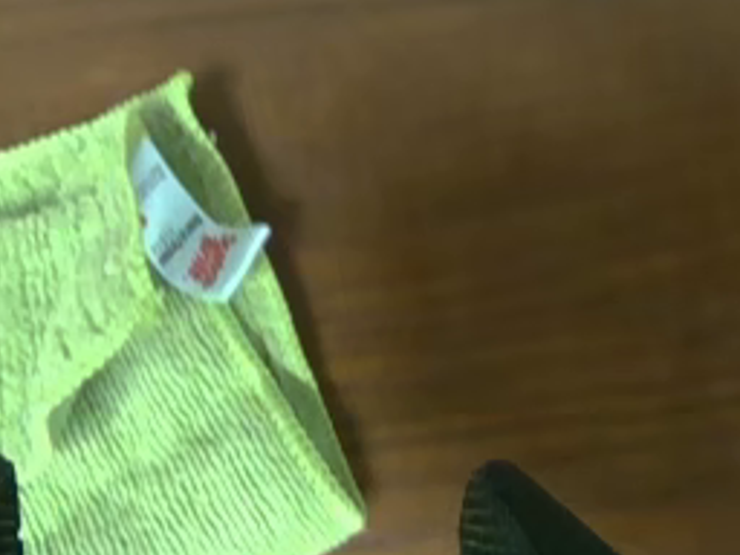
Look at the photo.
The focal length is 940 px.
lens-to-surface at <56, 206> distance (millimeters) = 199
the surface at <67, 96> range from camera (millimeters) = 231
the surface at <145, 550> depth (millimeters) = 184
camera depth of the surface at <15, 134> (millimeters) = 228
